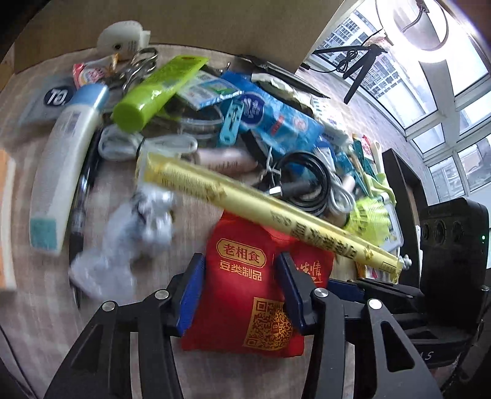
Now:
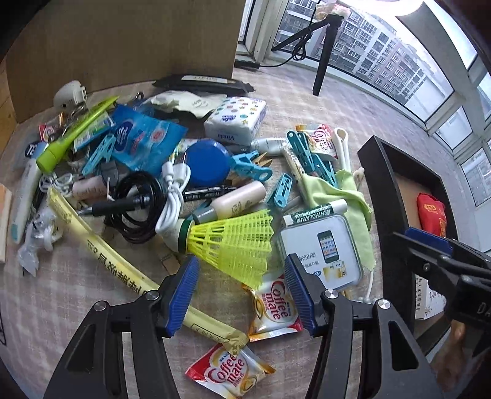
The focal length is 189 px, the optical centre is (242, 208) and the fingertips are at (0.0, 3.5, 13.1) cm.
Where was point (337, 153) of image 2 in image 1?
[375, 160]
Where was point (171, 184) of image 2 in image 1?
[333, 174]
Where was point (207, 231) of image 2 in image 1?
[357, 212]
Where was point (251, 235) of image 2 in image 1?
[381, 214]
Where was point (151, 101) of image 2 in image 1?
[270, 82]
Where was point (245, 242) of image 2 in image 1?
[380, 219]
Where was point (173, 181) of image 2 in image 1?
[330, 171]
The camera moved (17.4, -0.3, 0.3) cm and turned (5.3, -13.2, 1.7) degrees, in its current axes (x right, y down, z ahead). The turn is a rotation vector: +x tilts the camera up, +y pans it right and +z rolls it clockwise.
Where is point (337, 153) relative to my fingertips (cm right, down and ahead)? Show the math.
In image 1: (375, 160)
Lens distortion: too large to triangulate
Estimated depth ≈ 21.4 cm
Right of the camera ≈ 12.3 cm
Down from the camera ≈ -7.0 cm
From the fingertips = (right, down, depth) - fingertips = (12.3, -7.0, 21.4) - (0.0, 3.5, 13.1) = (12.3, -10.5, 8.3) cm
Would the fingertips close on that exact spot? no
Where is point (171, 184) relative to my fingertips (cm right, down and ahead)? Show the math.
In image 1: (333, 174)
Lens distortion: small
With the camera's turn undone = (333, 174) rotated by (-5.3, 13.2, -1.7) degrees = (392, 184)
Parallax in x = 392 - 171 = 221 px
Pixels from centre = 392 - 242 = 150 px
Depth = (focal length · move right - pixels from centre · move ahead) / parallax = (189 · 17.4 - 150 · 0.3) / 221 = (3288.6 - 45) / 221 = 3243.6 / 221 = 14.7 cm
Right of the camera ≈ -5.8 cm
Down from the camera ≈ -1.9 cm
From the fingertips = (right, down, depth) - fingertips = (-5.8, -1.9, 14.7) - (0.0, 3.5, 13.1) = (-5.8, -5.4, 1.6) cm
Would the fingertips close on that exact spot? no
